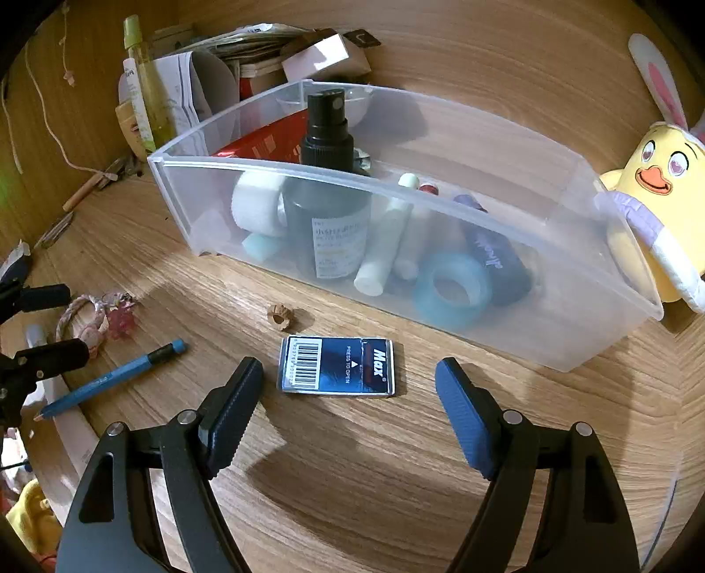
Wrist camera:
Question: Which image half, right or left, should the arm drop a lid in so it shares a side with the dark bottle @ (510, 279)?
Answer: right

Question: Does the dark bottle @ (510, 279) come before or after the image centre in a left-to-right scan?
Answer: after

